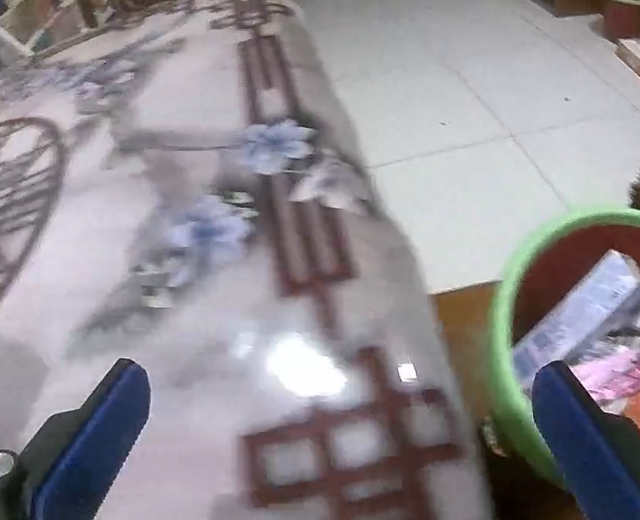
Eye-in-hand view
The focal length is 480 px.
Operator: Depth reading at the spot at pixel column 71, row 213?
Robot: ~34.5 cm
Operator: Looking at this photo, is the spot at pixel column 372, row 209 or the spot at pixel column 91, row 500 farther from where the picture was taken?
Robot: the spot at pixel column 372, row 209
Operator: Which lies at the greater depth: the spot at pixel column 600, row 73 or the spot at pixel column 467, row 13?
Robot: the spot at pixel column 467, row 13
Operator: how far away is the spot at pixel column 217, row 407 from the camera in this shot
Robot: ~22.3 cm
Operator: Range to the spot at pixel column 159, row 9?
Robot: ~65.0 cm
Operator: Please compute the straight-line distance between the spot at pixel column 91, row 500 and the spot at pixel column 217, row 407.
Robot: ~14.8 cm
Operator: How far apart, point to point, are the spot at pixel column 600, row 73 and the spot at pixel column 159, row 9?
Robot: ~176.8 cm
